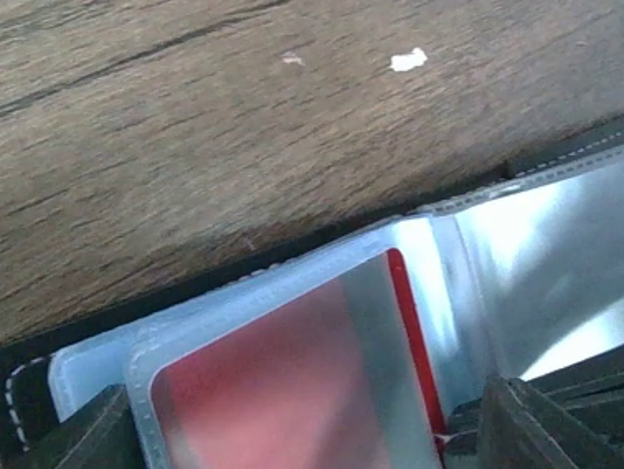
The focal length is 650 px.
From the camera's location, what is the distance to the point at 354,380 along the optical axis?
0.368 ft

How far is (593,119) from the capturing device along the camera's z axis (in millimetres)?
149

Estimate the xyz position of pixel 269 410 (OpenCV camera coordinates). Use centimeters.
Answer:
(-0.7, 2.7, 10.3)

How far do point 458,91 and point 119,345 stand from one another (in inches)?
3.25

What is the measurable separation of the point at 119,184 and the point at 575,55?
10.6cm

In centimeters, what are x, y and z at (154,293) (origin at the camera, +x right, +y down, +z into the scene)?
(-2.6, 1.0, 10.8)

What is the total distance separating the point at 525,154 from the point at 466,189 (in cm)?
1.8

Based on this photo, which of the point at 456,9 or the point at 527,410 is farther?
the point at 456,9

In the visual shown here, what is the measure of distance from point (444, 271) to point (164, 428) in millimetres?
58

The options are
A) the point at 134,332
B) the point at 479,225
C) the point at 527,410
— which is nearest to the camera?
the point at 527,410

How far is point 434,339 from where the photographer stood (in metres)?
0.122

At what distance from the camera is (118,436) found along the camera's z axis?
0.085 m

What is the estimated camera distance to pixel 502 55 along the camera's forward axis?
13.8cm

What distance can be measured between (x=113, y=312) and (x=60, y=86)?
3.7cm

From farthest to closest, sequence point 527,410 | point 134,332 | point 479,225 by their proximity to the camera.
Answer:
1. point 479,225
2. point 134,332
3. point 527,410

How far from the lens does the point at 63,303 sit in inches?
4.04

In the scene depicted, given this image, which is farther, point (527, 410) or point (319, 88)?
point (319, 88)

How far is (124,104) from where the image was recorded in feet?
0.348

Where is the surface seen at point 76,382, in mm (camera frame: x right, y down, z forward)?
(-35, 22, 99)

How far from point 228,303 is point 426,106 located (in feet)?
0.194

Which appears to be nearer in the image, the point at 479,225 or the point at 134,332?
the point at 134,332

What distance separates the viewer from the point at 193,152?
111 mm

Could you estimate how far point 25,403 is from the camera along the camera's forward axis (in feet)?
0.327
